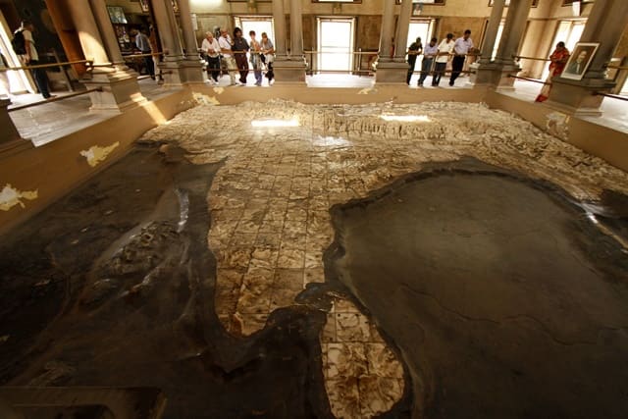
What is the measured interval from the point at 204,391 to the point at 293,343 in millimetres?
708

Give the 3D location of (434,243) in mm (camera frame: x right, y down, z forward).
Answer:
(1449, 414, 3648)

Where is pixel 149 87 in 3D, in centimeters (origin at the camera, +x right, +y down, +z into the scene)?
(-498, -369, 917)

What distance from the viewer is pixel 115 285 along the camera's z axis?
9.77ft

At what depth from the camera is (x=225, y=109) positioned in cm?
869

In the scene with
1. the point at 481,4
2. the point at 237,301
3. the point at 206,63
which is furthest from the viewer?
the point at 481,4

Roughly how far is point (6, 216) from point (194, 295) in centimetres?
294

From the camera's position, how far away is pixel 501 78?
8.80m

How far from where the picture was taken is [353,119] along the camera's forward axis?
760 cm

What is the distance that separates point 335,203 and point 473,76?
9.21 m

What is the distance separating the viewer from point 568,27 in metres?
12.0

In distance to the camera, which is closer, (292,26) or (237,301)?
(237,301)

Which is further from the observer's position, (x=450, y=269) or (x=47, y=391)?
(x=450, y=269)

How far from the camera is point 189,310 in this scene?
272 centimetres

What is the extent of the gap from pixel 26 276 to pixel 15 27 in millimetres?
8979

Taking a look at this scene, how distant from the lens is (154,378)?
7.17 ft

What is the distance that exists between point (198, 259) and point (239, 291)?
722 mm

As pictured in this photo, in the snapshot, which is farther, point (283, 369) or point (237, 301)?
point (237, 301)

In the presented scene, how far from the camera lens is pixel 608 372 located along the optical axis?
2348 mm

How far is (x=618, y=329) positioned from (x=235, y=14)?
14707 mm

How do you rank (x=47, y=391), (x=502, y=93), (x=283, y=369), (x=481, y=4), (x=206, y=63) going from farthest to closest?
1. (x=481, y=4)
2. (x=206, y=63)
3. (x=502, y=93)
4. (x=283, y=369)
5. (x=47, y=391)

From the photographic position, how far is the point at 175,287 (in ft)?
9.73

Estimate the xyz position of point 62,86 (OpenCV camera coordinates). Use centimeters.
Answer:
(-739, -360, 889)
